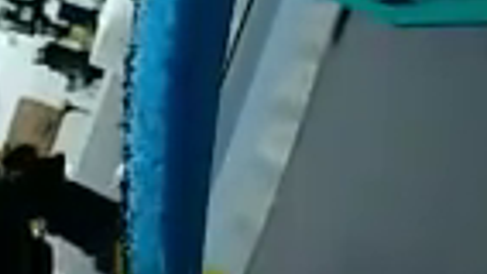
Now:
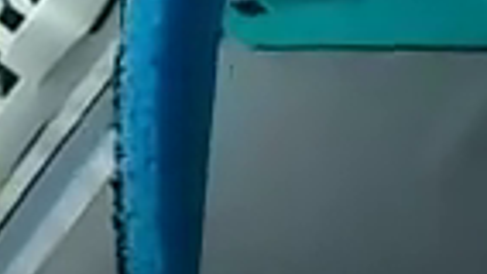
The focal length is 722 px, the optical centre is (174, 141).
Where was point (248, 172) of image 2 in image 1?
[448, 153]
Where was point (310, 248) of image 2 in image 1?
out of view
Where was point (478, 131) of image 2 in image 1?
out of view
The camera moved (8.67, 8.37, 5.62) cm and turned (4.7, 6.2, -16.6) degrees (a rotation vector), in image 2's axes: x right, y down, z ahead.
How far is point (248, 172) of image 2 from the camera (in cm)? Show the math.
In image 1: (448, 153)
Lens distortion: too large to triangulate
Depth ≈ 49.0 cm
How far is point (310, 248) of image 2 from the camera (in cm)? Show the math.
In image 1: out of view, so can't triangulate
Depth ≈ 37.0 cm
